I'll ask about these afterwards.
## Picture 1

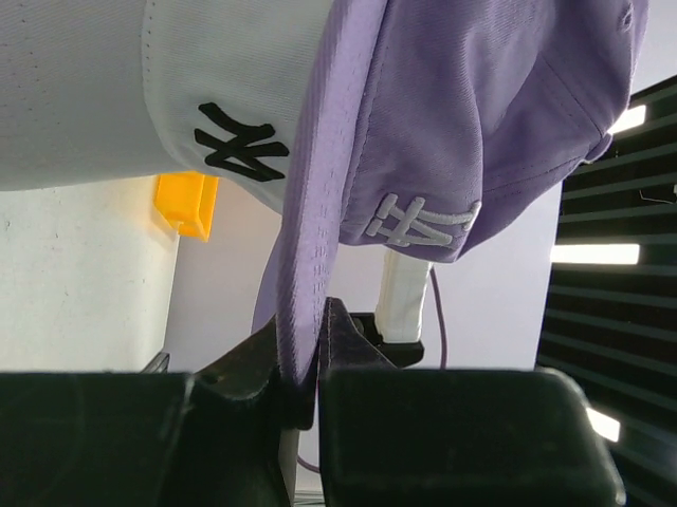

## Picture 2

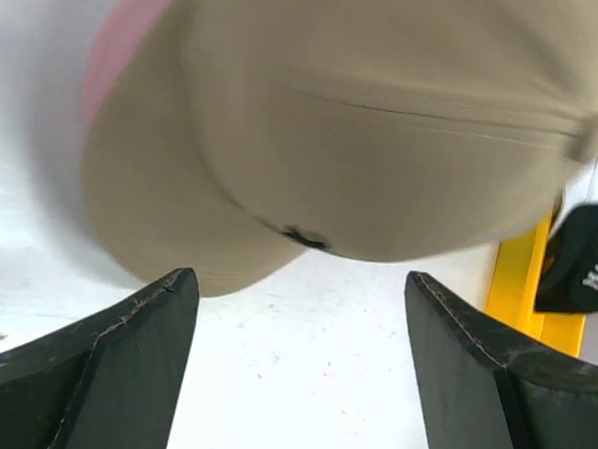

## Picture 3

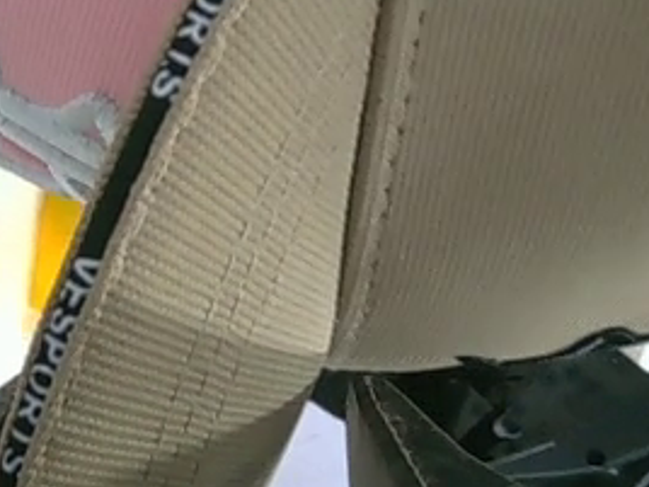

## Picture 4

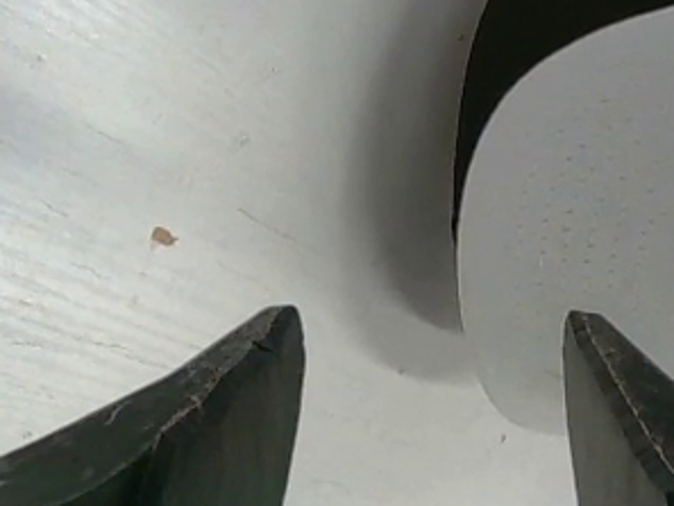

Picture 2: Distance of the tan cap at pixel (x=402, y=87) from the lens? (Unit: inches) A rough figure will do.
6 inches.
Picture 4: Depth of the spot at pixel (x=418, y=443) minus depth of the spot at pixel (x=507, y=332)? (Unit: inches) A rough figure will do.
3 inches.
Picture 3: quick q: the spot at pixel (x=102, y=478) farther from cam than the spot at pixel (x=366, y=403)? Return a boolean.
False
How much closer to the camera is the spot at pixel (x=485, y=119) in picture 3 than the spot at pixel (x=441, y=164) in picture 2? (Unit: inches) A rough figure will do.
2 inches.
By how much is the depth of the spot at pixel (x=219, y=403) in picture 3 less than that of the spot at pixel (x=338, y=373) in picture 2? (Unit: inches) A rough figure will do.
14 inches.
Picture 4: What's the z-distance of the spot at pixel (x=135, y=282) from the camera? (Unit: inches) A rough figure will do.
9 inches.
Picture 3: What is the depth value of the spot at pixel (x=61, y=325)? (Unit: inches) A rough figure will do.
3 inches.
